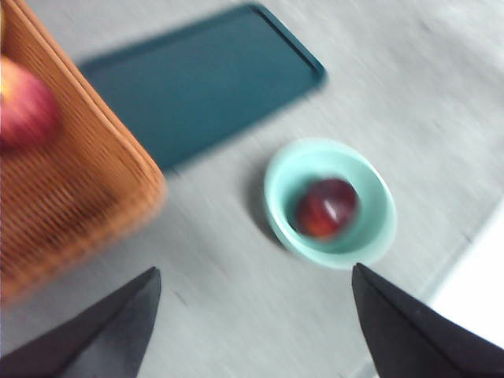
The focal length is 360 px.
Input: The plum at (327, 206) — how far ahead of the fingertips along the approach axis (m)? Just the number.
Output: 0.187
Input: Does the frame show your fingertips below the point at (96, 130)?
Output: yes
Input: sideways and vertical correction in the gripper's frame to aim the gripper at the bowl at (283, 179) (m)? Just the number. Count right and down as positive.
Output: (+0.024, +0.044)
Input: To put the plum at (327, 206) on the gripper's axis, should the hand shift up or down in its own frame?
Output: down
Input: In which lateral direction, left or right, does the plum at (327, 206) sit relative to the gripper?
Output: right
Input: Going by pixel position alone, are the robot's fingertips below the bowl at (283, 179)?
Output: yes
